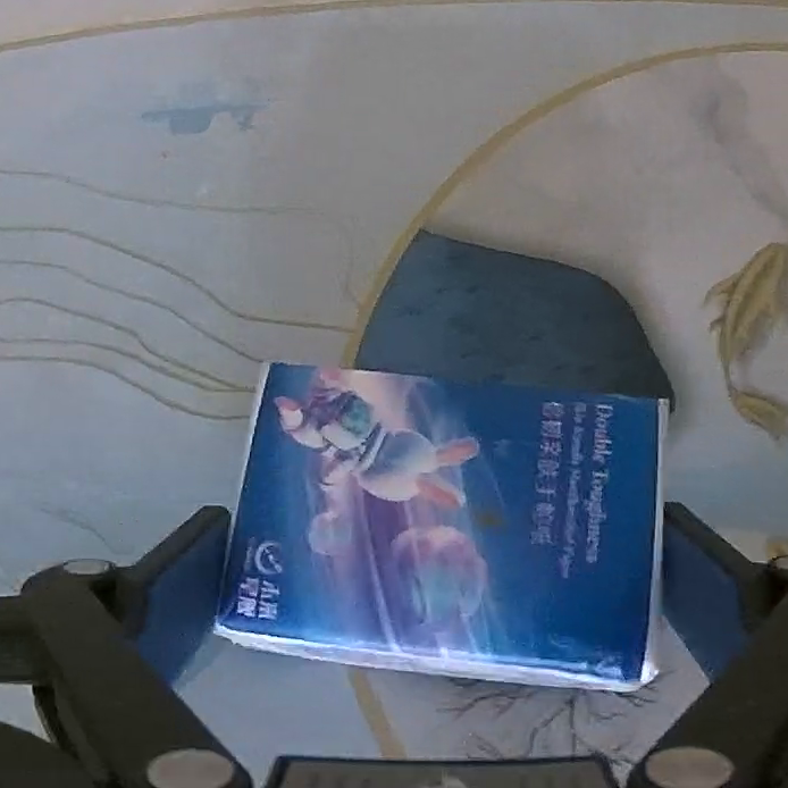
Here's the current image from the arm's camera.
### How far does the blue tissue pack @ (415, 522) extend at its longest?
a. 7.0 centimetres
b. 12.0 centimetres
a

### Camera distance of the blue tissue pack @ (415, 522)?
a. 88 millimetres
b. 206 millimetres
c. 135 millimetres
c

